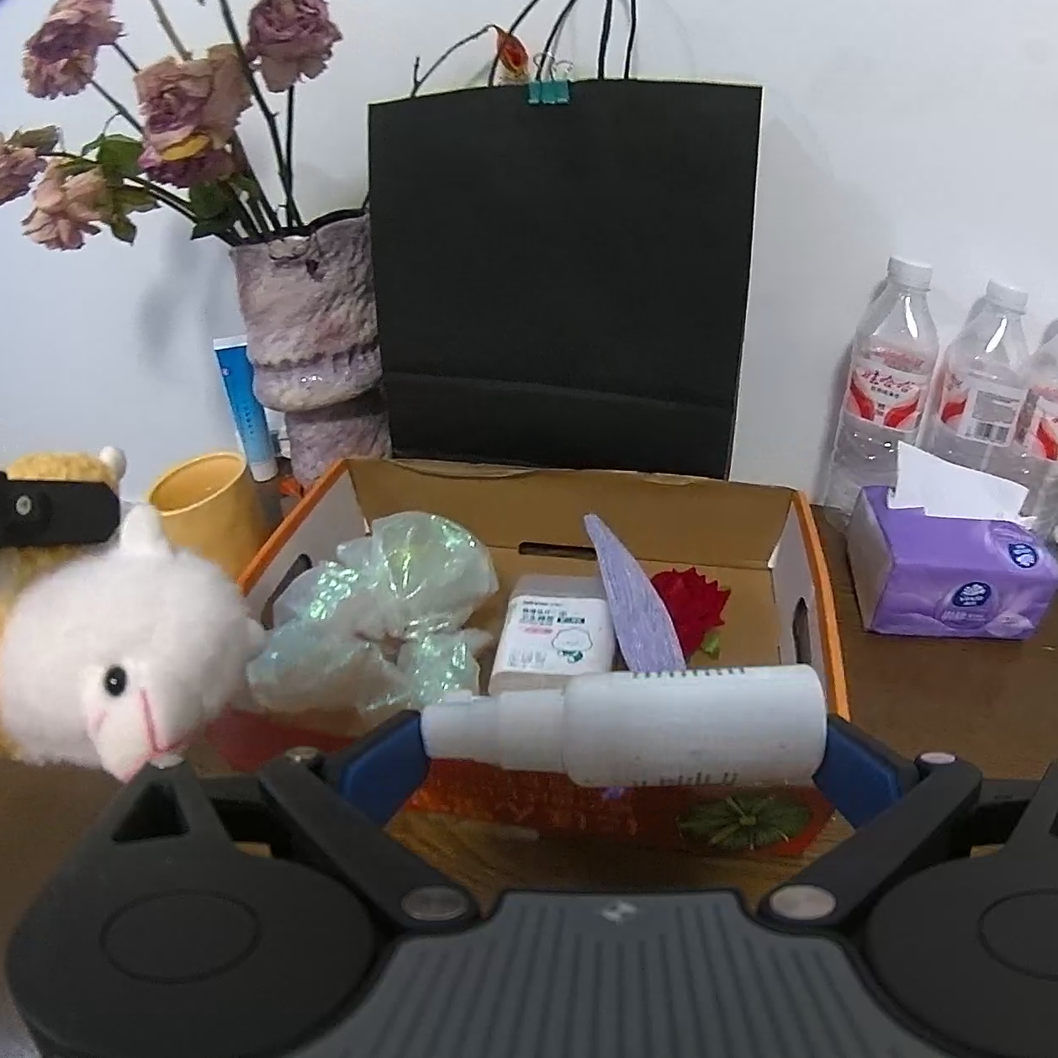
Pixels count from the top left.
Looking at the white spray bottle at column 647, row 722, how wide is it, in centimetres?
about 2.5 centimetres
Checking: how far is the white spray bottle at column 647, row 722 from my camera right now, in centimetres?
about 12.4 centimetres
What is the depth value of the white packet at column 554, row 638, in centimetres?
about 33.1 centimetres
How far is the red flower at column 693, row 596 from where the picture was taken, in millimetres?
about 374 millimetres
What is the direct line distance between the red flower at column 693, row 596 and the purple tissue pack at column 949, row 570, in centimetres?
about 16.6 centimetres
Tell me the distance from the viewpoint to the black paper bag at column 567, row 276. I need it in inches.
about 13.6 inches
